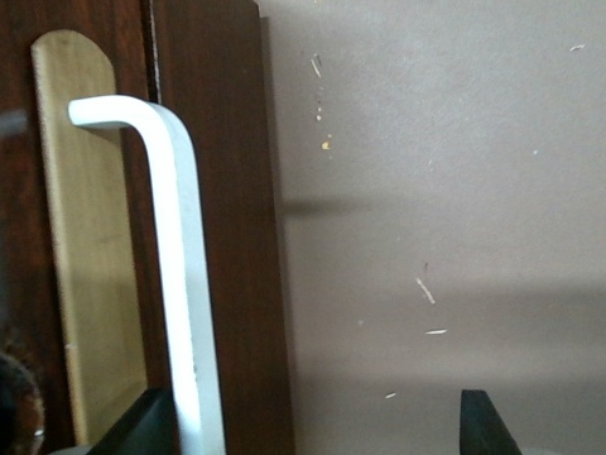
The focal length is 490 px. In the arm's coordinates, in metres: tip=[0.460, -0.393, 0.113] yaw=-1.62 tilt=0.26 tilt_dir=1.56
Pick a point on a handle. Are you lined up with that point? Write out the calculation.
Handle: pixel (169, 148)
Going straight down, the gripper lands at: (381, 307)
Error right in the image: about -0.030 m
Error up in the image: about 0.084 m
Image right, in the arm's axes = (cos(yaw), sin(yaw)) = (cos(-1.62), sin(-1.62)) = (-0.049, -0.999)
Image up, in the arm's axes = (-sin(yaw), cos(yaw)) = (0.999, -0.049)
Move = error right * image right + error up * image up = -0.030 * (-0.049, -0.999) + 0.084 * (0.999, -0.049) = (0.085, 0.026) m
Target = tip + move = (0.460, -0.393) + (0.085, 0.026) = (0.545, -0.367) m
Length of the move = sqrt(0.085^2 + 0.026^2) = 0.089 m
Lined up (within 0.02 m)? 0.089 >= 0.02, so no
